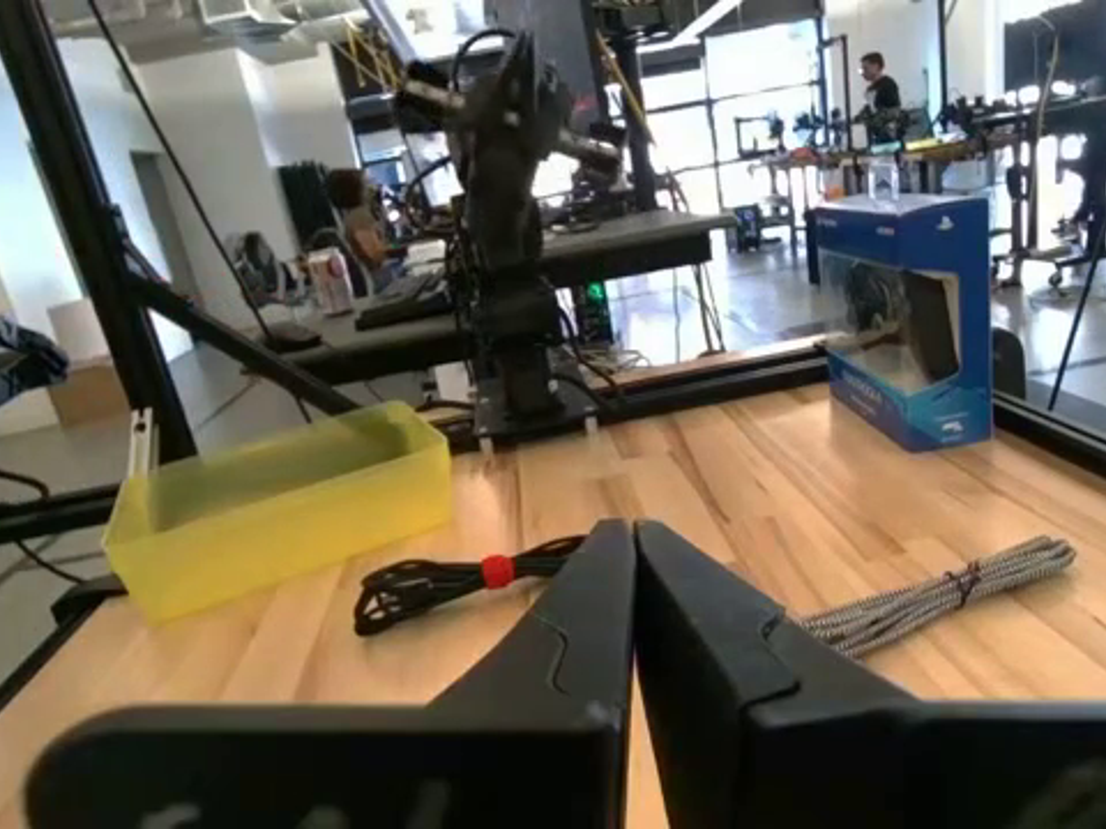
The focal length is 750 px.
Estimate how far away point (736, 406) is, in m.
0.759
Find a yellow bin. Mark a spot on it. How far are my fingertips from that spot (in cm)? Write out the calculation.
Where the fingertips would meet: pixel (636, 547), depth ~ 10.9 cm
Yellow bin: pixel (256, 514), depth ~ 54.0 cm
Forward = object depth - fingertip depth = 54.0 - 10.9 = 43.1 cm
Right of the fingertips ~ -23.4 cm
Down from the fingertips ~ 5.0 cm
Distance = sqrt(forward**2 + right**2 + down**2) = sqrt(43.1**2 + (-23.4)**2 + 5.0**2) = 49.3 cm
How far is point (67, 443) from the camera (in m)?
4.768
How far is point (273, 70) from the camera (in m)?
4.927
